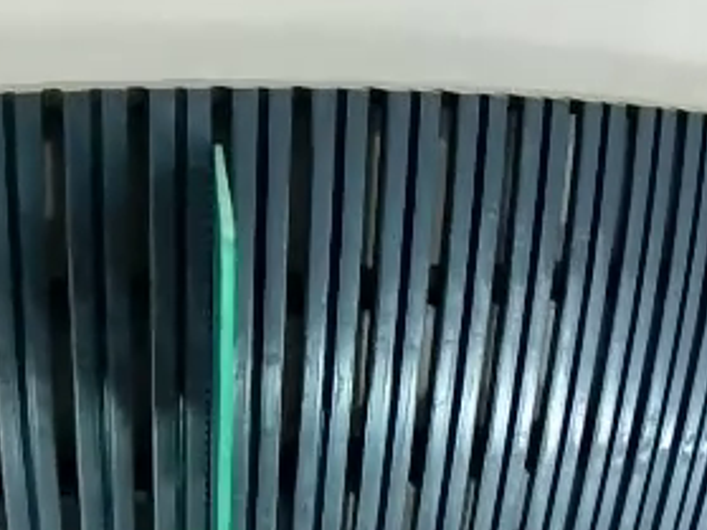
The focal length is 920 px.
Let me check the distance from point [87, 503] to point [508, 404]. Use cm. I get 10.0 centimetres.
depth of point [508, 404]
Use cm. 21.5 centimetres.
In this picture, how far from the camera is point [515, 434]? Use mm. Around 219 millimetres.
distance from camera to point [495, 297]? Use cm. Maybe 20.9 centimetres.
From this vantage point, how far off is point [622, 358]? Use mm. Point [622, 358] sits about 223 millimetres away.
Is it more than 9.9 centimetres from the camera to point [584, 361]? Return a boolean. true
